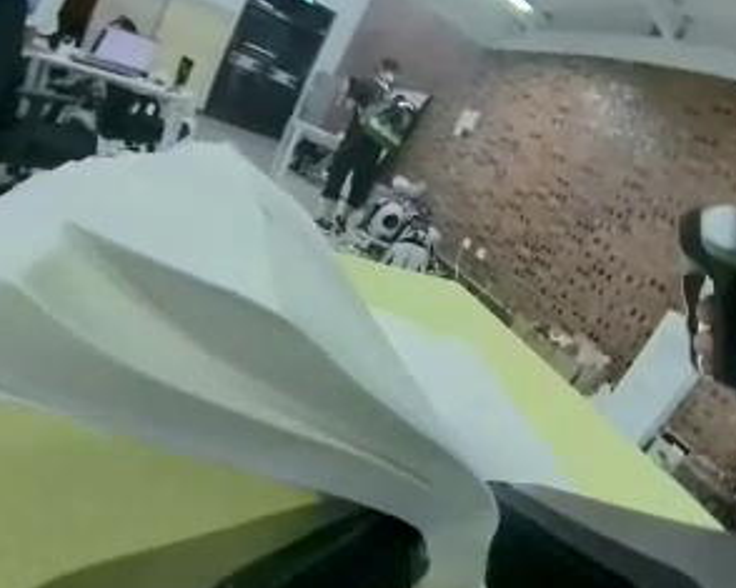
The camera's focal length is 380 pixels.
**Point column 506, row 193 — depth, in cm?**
318.1 centimetres

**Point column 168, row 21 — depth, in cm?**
408.5 centimetres

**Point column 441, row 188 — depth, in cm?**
399.1 centimetres

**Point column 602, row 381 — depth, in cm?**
200.8 centimetres

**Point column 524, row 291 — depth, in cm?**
287.5 centimetres

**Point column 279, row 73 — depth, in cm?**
725.4 centimetres

